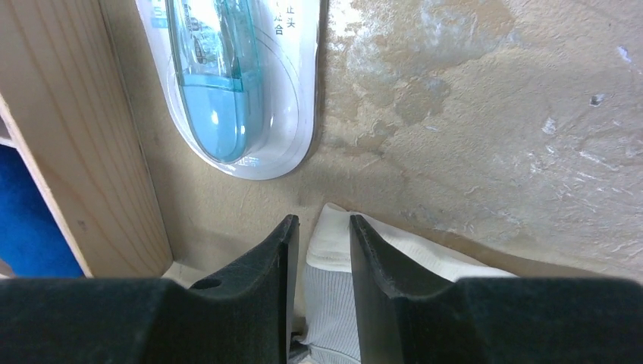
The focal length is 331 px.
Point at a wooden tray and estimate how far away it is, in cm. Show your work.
Position in the image: (83, 152)
Edges: (21, 154), (132, 123)
Apparent span = sqrt((132 - 21)^2 + (154 - 123)^2) = 115 px
Actual span ≈ 4.7 cm
Distance = focal length * actual span / apparent span = 331 * 4.7 / 115 = 13.5 cm
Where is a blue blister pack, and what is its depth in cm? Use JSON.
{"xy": [228, 85], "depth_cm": 11.4}
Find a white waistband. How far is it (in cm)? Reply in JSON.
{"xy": [334, 251], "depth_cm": 16.9}
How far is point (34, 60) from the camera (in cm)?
11.3
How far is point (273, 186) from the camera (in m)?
0.16
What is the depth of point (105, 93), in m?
0.14
